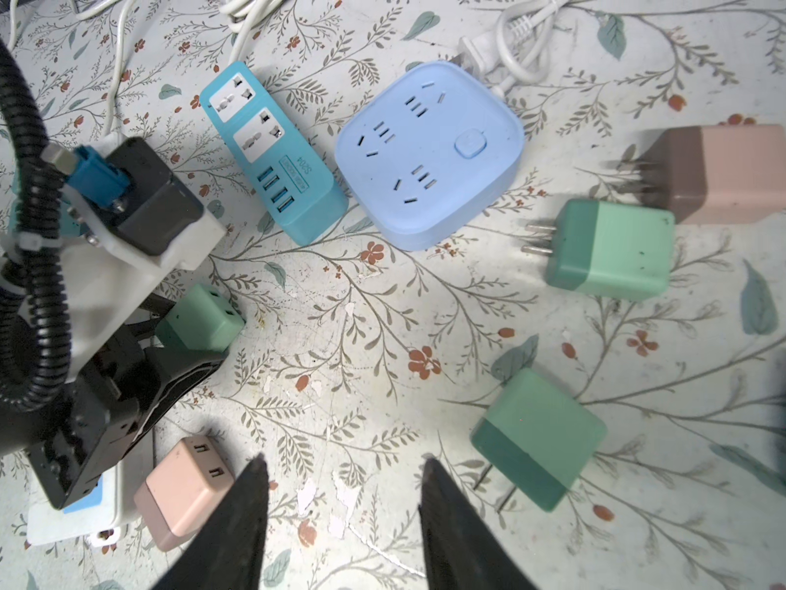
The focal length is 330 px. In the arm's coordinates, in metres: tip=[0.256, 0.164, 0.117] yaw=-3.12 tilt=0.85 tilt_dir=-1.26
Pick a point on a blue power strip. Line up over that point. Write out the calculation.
Blue power strip: pixel (304, 199)
Going straight down, the gripper lands at: (398, 442)
Gap right in the picture ≈ -0.048 m
Gap up in the picture ≈ 0.141 m
Picture right, in the arm's axes = (cos(yaw), sin(yaw)) = (cos(-3.12), sin(-3.12)) = (-1.000, -0.022)
Picture up, in the arm's axes = (-sin(yaw), cos(yaw)) = (0.022, -1.000)
Move = gap right × picture right + gap up × picture up = -0.048 × (-1.000, -0.022) + 0.141 × (0.022, -1.000) = (0.051, -0.140) m
New position = tip + move = (0.256, 0.164) + (0.051, -0.140) = (0.307, 0.024) m
Length of the move = √(0.051² + (-0.140)²) = 0.149 m
Lined up before moving (within 0.02 m)? 0.149 ≥ 0.02, so no
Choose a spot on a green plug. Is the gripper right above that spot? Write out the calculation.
Green plug: pixel (612, 240)
Going straight down, the gripper lands at: (398, 442)
Gap right in the picture ≈ 0.115 m
Gap up in the picture ≈ 0.089 m
Picture right, in the arm's axes = (cos(yaw), sin(yaw)) = (cos(-3.12), sin(-3.12)) = (-1.000, -0.022)
Picture up, in the arm's axes = (-sin(yaw), cos(yaw)) = (0.022, -1.000)
Move = gap right × picture right + gap up × picture up = 0.115 × (-1.000, -0.022) + 0.089 × (0.022, -1.000) = (-0.113, -0.092) m
New position = tip + move = (0.256, 0.164) + (-0.113, -0.092) = (0.143, 0.072) m
Length of the move = √((-0.113)² + (-0.092)²) = 0.146 m
Lined up (within 0.02 m)? 0.146 ≥ 0.02, so no
